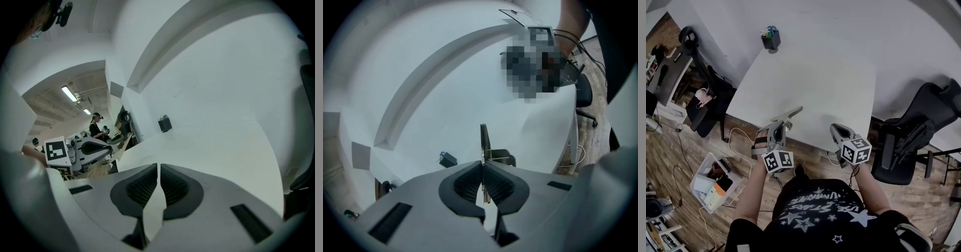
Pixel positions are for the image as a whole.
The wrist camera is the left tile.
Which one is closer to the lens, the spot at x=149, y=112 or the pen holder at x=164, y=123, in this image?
The pen holder at x=164, y=123.
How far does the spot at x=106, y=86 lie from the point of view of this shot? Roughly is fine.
103 inches.
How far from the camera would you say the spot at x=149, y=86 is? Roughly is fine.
33 inches.
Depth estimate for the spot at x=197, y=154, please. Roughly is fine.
11 inches.
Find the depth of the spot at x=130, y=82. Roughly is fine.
36 inches.
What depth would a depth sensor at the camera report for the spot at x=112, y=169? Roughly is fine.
38 inches.
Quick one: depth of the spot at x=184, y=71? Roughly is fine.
18 inches.
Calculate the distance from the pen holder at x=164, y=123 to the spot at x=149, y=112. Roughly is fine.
15 inches.
